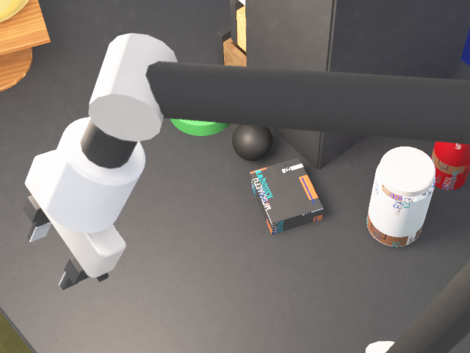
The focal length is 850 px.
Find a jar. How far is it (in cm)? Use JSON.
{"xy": [401, 195], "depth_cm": 101.1}
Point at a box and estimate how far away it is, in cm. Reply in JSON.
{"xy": [286, 195], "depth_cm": 112.2}
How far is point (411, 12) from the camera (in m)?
1.052
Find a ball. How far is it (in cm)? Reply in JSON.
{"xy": [252, 142], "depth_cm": 114.8}
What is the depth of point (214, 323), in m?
1.053
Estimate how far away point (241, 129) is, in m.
1.157
